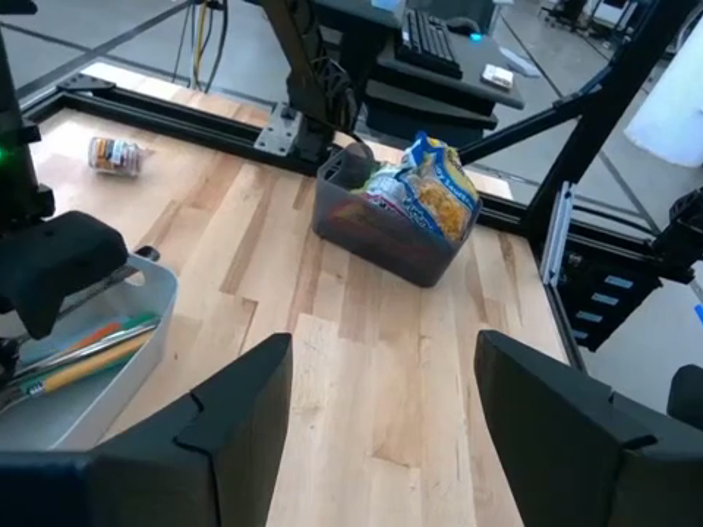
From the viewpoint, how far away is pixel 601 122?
2.086ft

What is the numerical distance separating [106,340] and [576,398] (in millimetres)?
384

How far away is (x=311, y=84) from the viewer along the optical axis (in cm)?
59.3

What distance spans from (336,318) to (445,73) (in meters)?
0.810

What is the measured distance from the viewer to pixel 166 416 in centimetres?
6.7

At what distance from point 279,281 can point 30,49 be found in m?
3.150

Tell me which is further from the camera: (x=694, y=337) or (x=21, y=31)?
(x=21, y=31)

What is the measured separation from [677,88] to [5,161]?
4578 mm

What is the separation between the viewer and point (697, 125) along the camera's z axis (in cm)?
371.0

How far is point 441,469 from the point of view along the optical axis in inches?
16.02

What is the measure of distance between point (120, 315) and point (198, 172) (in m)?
0.300

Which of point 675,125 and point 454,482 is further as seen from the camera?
point 675,125

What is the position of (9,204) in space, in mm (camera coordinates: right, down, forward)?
(-199, -34, 269)

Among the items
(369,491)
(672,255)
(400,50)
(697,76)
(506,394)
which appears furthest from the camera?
(697,76)

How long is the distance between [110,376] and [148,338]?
4.5 centimetres

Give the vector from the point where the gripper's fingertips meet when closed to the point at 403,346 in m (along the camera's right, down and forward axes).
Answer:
(0.047, 0.068, 0.395)

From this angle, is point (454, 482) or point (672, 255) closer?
point (454, 482)

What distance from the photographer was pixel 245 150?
2.309 feet

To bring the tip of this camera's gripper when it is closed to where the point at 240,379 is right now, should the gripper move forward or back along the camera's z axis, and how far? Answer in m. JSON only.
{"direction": "back", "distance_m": 0.030}

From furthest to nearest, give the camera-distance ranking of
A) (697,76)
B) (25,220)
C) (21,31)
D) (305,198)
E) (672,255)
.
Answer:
(697,76), (21,31), (672,255), (305,198), (25,220)

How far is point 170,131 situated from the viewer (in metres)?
0.696

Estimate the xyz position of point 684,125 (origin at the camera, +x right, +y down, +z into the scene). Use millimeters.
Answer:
(2620, -1088, 3753)

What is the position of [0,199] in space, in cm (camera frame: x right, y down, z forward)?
(-20.0, -3.6, 26.4)

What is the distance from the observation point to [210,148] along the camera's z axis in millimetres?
704

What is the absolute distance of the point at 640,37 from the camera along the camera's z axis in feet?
1.861

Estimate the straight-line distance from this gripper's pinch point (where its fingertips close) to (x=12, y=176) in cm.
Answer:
26.3

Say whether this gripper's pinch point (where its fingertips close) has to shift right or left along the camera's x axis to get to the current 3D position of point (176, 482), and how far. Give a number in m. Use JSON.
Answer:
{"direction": "left", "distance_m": 0.026}
